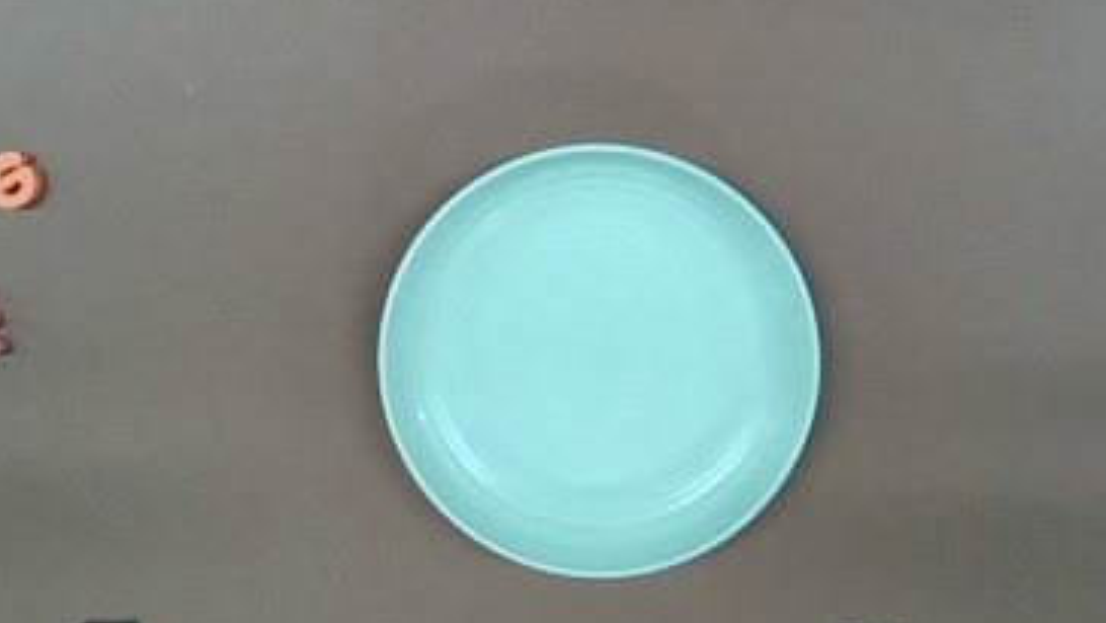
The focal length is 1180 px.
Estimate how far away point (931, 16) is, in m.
0.530
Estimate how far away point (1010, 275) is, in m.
0.541
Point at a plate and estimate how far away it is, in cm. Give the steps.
Location: (603, 338)
Opposite edges: (381, 360), (818, 360)
Apparent size = 818 − 381 = 437 px
Real size ≈ 19.7 cm
Distance from the camera = focal length × real size / apparent size = 1180 × 19.7 / 437 = 53.2 cm
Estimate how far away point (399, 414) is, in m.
0.536
